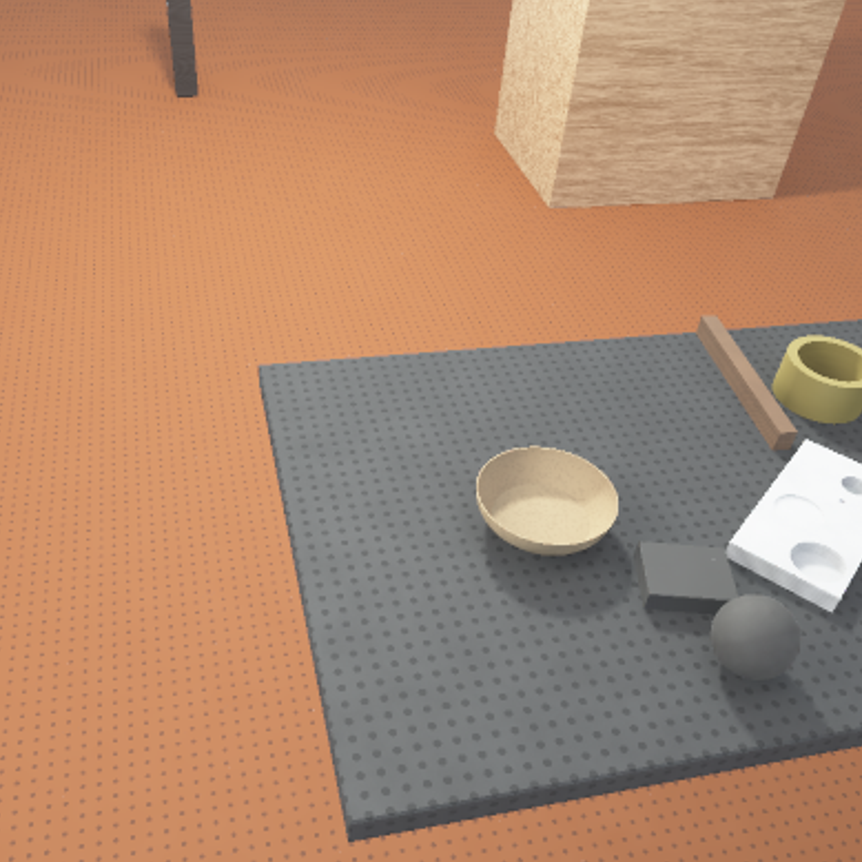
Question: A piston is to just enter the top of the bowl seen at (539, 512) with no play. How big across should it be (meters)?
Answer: 0.13

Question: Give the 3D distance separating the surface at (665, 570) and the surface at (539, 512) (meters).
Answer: 0.13

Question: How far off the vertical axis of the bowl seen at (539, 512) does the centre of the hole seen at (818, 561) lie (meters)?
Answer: 0.24

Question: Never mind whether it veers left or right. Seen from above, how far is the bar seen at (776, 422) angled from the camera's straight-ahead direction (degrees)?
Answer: 13

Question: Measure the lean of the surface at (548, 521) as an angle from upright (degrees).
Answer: 90

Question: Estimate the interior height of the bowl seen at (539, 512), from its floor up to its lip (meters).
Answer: 0.03

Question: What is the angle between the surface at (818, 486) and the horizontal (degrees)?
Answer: 0

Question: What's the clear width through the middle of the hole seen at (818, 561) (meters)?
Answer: 0.05

